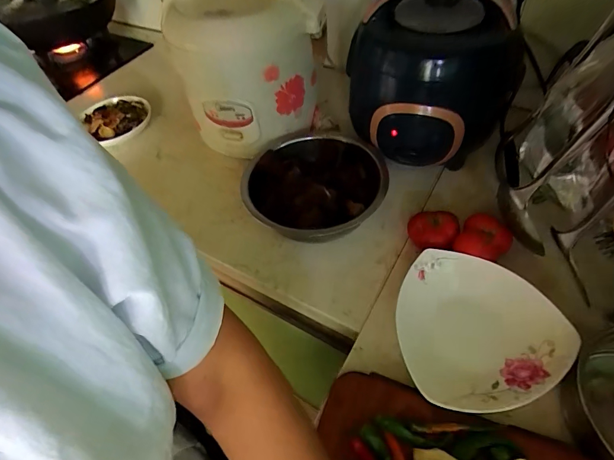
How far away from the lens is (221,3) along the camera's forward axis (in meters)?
0.560

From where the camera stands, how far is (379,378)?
0.419m

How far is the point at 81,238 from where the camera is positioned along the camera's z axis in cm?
15.9

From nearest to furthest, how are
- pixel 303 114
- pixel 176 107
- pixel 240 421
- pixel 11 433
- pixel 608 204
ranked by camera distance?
pixel 11 433 < pixel 240 421 < pixel 608 204 < pixel 303 114 < pixel 176 107

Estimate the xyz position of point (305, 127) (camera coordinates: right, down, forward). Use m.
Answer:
(-0.003, -0.184, 0.653)

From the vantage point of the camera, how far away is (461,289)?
0.480 m

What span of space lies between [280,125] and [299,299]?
0.300m

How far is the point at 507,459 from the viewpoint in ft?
1.151

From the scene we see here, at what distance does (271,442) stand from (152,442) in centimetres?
10.6

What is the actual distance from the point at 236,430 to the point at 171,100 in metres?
1.020

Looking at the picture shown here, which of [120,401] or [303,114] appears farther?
[303,114]

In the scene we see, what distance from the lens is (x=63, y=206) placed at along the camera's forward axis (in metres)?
0.151

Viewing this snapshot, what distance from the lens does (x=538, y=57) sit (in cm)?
71.0

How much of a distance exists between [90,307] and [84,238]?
3.1 centimetres

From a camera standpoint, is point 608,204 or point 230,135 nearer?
point 608,204

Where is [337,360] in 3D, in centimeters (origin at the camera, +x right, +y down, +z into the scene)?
(4.8, 20.7, 57.8)

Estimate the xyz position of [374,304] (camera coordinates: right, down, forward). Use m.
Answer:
(0.091, 0.102, 0.494)

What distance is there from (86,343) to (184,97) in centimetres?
100.2

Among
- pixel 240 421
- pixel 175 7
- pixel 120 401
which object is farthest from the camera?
pixel 175 7

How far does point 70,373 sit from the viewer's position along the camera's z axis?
6.29 inches

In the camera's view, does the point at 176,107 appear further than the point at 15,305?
Yes

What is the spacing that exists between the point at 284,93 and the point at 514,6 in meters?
0.482

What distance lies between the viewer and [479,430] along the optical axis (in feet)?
1.217
